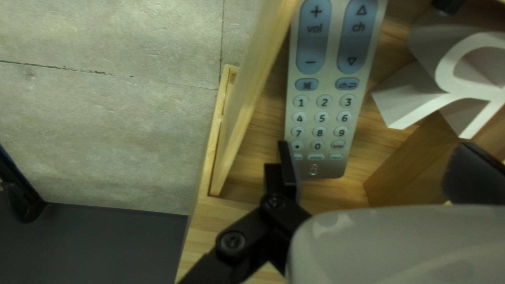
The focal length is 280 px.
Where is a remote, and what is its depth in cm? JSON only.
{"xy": [335, 26], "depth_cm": 14.6}
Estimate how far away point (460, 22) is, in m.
0.15
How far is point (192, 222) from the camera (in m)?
0.20
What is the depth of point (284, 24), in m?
0.11
